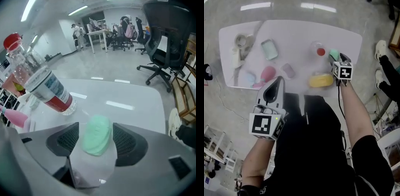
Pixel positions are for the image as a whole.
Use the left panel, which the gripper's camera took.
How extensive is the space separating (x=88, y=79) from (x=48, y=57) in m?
5.091

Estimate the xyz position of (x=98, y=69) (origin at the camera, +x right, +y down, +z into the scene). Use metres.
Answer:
(0.015, -0.574, 1.093)

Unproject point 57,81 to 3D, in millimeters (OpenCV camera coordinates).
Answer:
(-88, -35, 107)

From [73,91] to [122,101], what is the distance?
0.637ft

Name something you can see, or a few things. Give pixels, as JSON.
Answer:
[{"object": "red cap", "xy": [12, 40]}]

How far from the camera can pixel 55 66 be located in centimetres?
215.4

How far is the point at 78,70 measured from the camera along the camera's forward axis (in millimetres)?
1244

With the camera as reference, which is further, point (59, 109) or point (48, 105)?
point (59, 109)

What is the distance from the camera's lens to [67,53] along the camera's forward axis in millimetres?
2994

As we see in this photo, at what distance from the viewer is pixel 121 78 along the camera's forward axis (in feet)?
2.739

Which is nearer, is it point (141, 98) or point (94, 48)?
point (141, 98)

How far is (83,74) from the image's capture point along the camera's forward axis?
1101 millimetres

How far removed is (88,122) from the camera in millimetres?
150

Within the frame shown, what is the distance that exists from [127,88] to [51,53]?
598.6 cm

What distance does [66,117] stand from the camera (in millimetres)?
169

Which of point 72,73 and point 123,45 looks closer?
point 72,73

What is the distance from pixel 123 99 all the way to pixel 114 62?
4.368 feet

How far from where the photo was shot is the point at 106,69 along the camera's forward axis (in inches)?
40.69
